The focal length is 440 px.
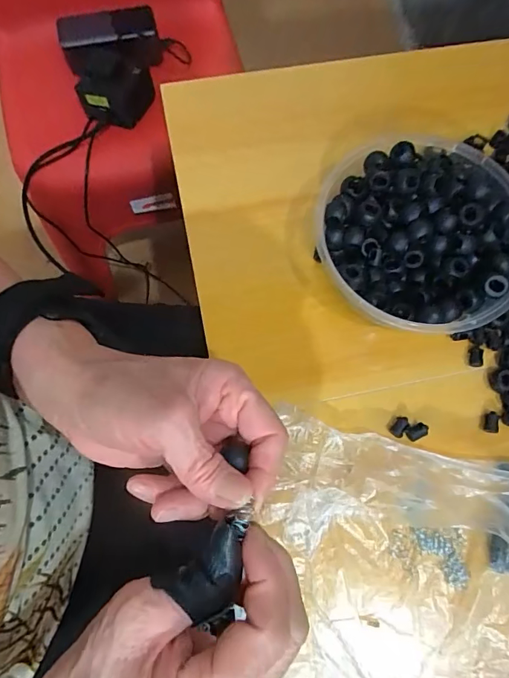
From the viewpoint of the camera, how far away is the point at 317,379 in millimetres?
311

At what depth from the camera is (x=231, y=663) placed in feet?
0.512

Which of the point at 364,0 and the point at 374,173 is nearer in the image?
the point at 374,173

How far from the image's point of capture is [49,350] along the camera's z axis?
210 mm

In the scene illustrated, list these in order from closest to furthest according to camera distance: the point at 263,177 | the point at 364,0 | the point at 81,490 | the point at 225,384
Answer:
the point at 225,384
the point at 81,490
the point at 263,177
the point at 364,0

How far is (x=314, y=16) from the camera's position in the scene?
1129 millimetres

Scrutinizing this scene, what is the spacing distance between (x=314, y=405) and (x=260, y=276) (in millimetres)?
106

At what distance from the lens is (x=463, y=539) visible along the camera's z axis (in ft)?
0.900

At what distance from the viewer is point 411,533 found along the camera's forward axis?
27.8 centimetres

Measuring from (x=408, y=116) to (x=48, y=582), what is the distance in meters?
0.453

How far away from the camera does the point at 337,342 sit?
1.046 feet

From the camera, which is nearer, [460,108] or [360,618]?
[360,618]

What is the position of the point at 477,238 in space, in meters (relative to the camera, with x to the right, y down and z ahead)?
(0.144, -0.065, 0.280)

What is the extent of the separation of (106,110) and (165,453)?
561 millimetres

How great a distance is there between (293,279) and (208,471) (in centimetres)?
18.5

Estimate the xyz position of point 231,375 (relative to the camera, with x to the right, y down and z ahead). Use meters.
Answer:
(-0.011, 0.018, 0.215)

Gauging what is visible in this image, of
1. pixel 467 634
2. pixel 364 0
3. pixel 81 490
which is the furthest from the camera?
pixel 364 0

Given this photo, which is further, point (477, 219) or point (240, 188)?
point (240, 188)

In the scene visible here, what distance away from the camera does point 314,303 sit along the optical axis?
33.0 centimetres

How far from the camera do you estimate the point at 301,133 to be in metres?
0.369

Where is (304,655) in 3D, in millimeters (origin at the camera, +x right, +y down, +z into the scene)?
(30, 190, 254)

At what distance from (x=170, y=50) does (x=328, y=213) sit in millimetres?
485

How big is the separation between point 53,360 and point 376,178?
231 mm
